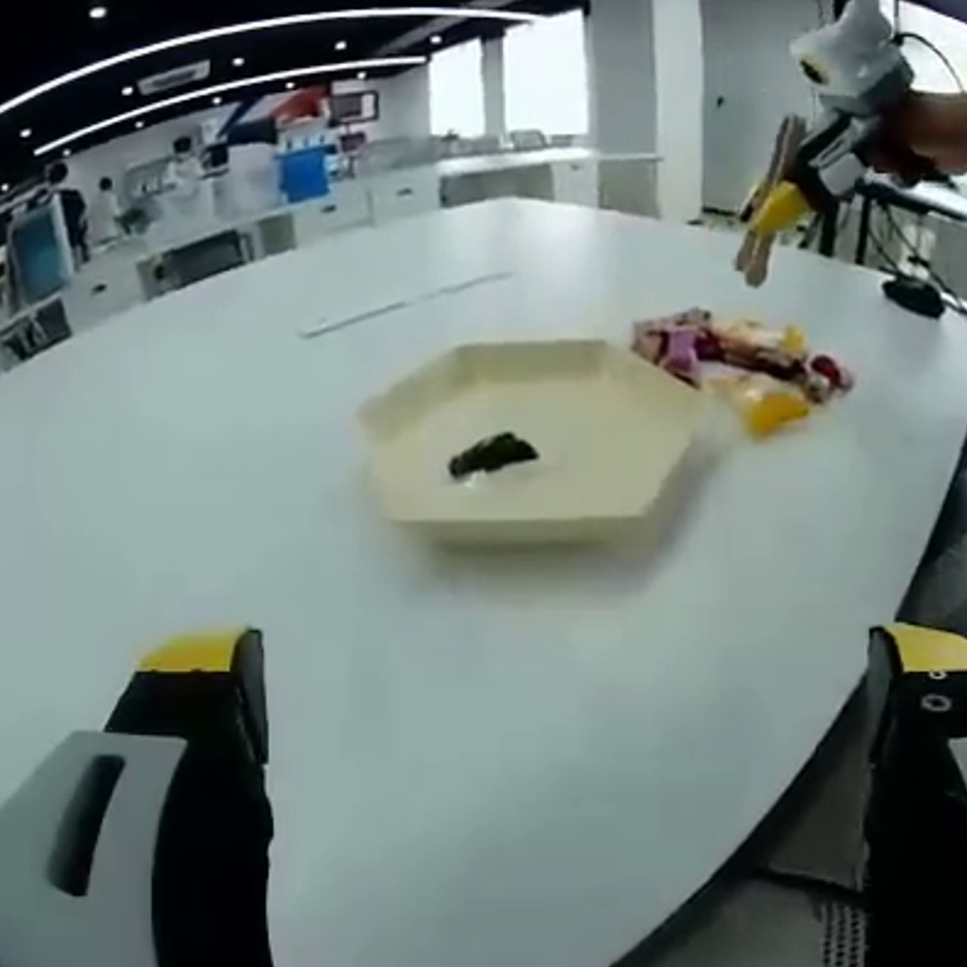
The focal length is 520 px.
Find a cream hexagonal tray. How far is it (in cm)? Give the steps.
Location: (609, 421)
Endpoints: (369, 440), (692, 440)
Size in pixels = 692 - 369 = 323 px
True size: about 20.6 cm
Depth = focal length * true size / size in pixels = 520 * 20.6 / 323 = 33.2 cm
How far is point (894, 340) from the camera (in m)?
0.471
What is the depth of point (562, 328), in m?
0.506
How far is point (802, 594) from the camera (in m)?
0.219
